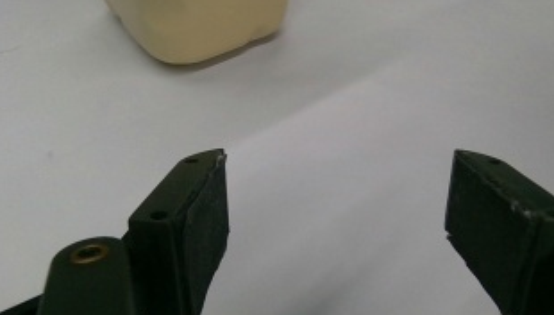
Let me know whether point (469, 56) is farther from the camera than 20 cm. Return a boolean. True
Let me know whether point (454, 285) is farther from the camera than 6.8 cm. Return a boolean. True
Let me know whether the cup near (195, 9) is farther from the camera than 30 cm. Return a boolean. False
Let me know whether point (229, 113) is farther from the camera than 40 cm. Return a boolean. False
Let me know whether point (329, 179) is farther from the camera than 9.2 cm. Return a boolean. True
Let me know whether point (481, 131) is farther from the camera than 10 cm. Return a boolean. True
